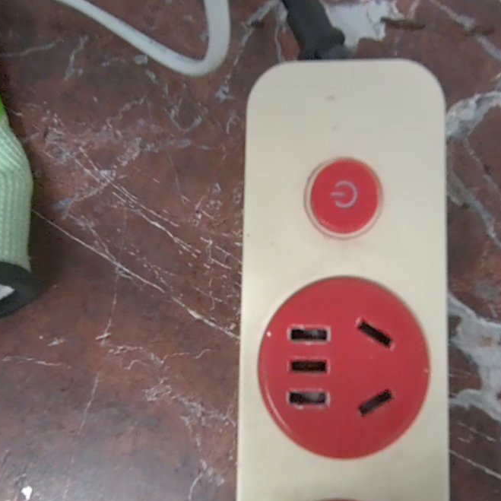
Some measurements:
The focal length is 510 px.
[request] Which horizontal direction should the red button be moved so that it is in the centre of the image, not off to one side?
[reply] left
[request] With respect to the picture, does the red button head down or up to reach the cream power strip?
[reply] up
[request] width of the red button more than 2 in? Reply YES or NO.
[reply] NO
[request] Which way, right or left, should the cream power strip be shifted to be centred horizontally in the image?
[reply] left
